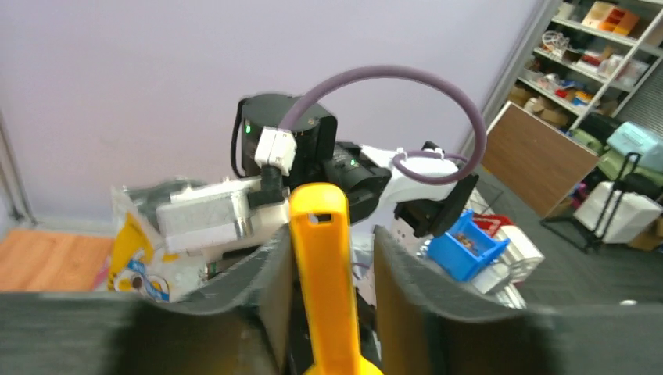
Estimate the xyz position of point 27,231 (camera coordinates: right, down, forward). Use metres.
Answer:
(-0.675, 0.089, 0.727)

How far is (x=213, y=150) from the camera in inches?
30.77

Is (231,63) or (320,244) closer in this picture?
(320,244)

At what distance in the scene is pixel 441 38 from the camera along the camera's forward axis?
71.2cm

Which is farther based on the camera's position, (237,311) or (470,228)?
(470,228)

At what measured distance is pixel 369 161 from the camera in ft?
1.17

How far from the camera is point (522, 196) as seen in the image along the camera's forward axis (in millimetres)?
3508

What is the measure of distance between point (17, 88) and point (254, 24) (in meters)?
0.47

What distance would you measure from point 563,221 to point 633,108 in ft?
5.07

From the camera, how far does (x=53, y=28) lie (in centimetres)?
59.0

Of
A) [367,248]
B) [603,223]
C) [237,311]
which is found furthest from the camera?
[603,223]

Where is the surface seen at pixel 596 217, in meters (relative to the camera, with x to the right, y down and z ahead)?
(2.418, 0.251, 3.115)

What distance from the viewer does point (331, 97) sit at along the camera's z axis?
0.75 m

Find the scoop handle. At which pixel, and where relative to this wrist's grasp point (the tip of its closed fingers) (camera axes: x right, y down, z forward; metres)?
[324,288], offset (-0.004, 0.020, -0.019)

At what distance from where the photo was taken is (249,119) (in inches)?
9.04

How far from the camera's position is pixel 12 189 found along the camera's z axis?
0.74 meters

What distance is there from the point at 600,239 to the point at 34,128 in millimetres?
3906

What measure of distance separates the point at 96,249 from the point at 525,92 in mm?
5035
